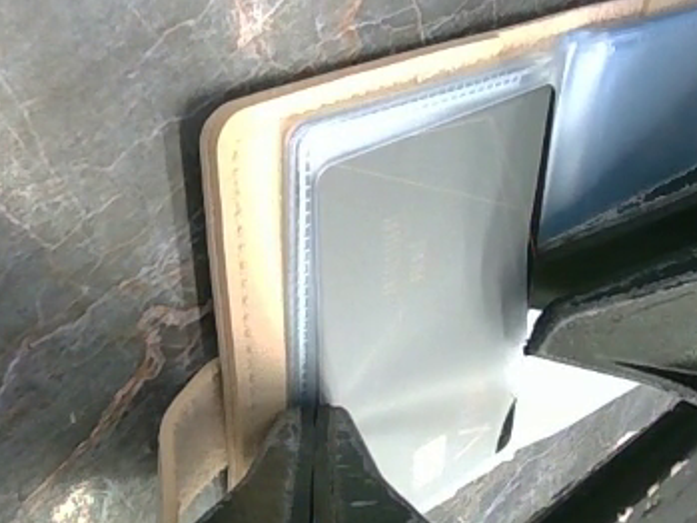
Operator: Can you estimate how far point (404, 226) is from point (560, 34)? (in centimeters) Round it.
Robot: roughly 5 cm
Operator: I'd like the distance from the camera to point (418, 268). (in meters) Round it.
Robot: roughly 0.15 m
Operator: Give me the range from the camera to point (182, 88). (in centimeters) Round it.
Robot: roughly 11 cm
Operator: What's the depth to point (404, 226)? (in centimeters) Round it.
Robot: roughly 15 cm
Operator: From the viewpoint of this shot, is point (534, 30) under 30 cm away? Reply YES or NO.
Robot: YES
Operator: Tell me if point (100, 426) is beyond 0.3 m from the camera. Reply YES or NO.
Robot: NO
